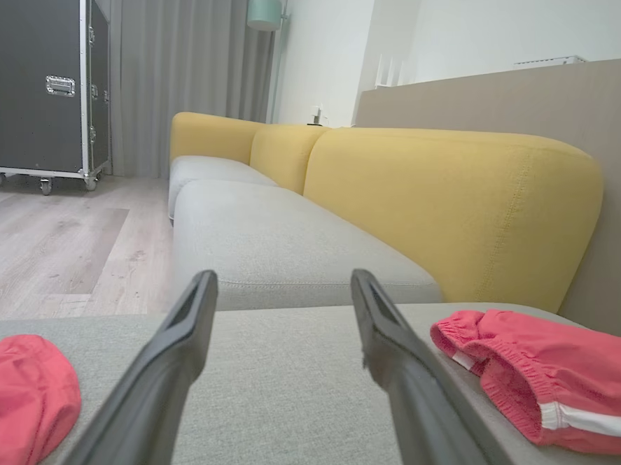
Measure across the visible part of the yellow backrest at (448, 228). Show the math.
Real size: about 42.1 cm
Endpoints: (442, 291), (459, 131)
Size in pixels = sqrt((459 - 442)^2 + (291 - 131)^2) = 161 px
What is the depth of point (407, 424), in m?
0.066
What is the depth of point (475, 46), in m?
1.450
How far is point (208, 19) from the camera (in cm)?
312.3
